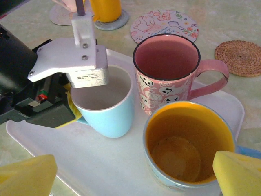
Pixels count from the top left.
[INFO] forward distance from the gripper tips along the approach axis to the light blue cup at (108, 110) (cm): 9.4
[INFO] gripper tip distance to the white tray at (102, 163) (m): 0.186
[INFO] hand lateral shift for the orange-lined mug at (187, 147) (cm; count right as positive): 8.6
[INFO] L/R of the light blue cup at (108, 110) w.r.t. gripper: left
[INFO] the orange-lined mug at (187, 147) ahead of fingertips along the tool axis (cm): 12.3
